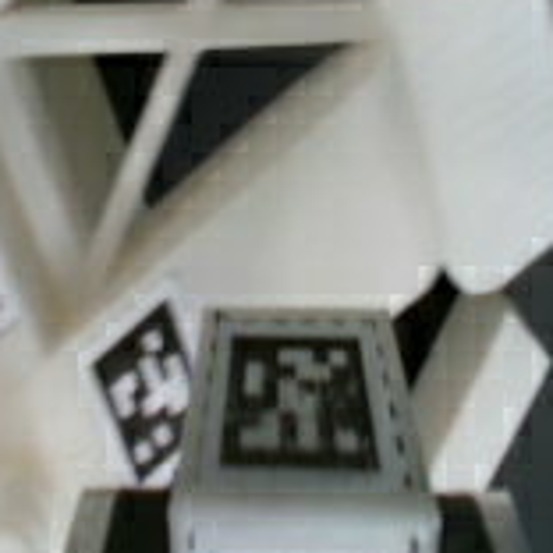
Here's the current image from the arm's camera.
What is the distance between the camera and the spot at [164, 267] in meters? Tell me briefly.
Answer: About 0.130 metres.
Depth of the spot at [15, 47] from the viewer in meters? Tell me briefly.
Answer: 0.125 metres, roughly.
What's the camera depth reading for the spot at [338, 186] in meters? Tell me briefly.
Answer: Somewhere near 0.128 metres.
